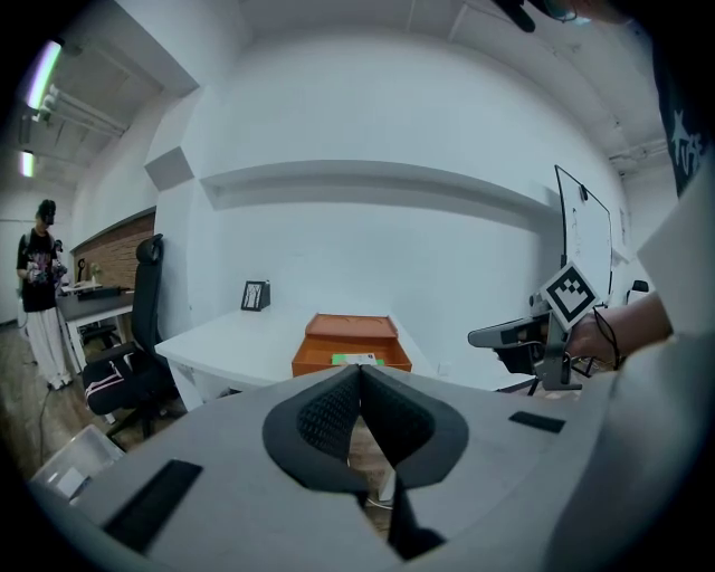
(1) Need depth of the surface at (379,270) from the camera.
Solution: roughly 101.2 centimetres
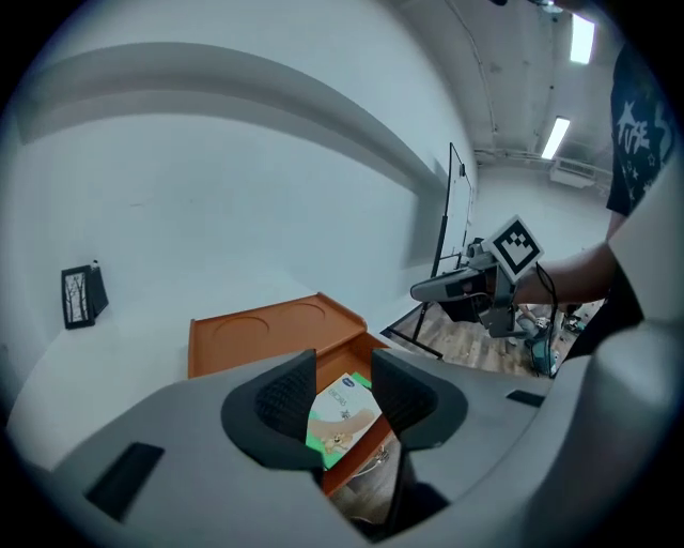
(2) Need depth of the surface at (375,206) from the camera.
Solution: roughly 106.6 centimetres
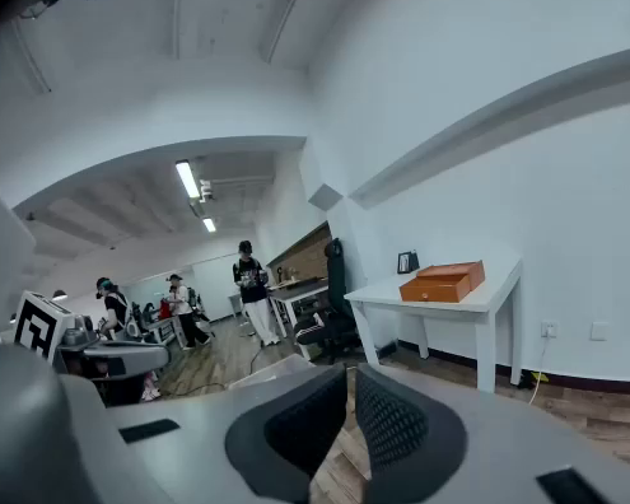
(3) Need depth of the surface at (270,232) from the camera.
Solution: roughly 526.1 centimetres
